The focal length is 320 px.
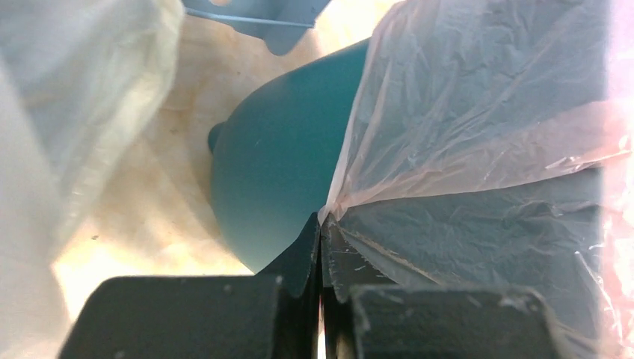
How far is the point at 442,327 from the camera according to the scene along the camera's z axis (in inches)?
1.19

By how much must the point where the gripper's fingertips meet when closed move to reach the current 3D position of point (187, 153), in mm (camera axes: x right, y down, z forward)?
(-118, -42, 131)

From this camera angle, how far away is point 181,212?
278mm

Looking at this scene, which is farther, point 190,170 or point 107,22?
point 190,170

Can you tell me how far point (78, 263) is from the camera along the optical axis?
0.23 meters

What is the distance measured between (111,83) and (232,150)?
0.12 m

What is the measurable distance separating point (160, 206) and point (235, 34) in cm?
17.6

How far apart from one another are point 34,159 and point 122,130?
0.228ft

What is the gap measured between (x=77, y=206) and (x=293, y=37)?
22.2 centimetres

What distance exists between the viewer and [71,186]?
0.12m

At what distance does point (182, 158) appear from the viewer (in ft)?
0.91

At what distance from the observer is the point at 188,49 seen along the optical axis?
0.913 ft

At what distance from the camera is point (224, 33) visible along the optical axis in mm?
302

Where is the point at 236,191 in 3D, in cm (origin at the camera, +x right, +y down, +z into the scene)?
(-6.4, 0.9, 24.2)

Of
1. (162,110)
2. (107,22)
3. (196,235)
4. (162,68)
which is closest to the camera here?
(107,22)

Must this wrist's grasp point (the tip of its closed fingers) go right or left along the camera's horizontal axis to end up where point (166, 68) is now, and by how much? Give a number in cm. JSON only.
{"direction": "left", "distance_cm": 7.9}

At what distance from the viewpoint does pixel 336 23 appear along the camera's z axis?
0.41m

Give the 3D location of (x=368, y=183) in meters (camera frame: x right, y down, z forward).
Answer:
(0.022, 0.002, 0.152)

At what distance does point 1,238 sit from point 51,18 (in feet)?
0.19

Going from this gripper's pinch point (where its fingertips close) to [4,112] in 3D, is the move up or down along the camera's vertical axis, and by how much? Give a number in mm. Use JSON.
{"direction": "up", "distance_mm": 33}

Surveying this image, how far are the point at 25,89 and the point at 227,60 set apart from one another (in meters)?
0.24

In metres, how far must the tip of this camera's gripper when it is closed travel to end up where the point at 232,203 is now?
0.12

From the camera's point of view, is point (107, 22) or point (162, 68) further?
point (162, 68)

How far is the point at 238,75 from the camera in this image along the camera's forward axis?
0.31m

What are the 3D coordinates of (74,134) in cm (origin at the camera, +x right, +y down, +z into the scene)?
(-9.0, -1.6, 11.6)

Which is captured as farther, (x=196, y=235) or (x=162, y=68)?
(x=196, y=235)

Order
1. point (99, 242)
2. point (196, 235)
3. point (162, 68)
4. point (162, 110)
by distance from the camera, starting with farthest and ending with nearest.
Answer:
point (196, 235) > point (162, 110) > point (99, 242) > point (162, 68)
